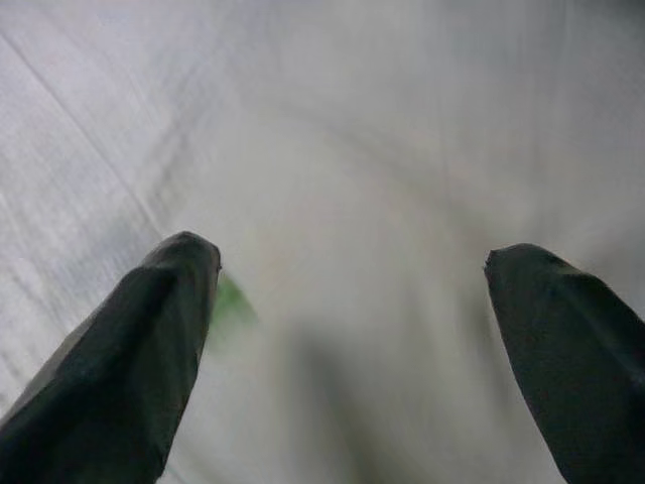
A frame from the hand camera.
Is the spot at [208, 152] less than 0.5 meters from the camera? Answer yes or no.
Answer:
Yes
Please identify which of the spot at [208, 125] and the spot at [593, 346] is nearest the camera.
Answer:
The spot at [593, 346]
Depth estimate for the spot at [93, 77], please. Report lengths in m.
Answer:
0.213 meters
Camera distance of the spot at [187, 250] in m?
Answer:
0.086 meters
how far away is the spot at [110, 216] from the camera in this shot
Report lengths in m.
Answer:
0.192 meters
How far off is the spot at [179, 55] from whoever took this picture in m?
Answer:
0.215 meters
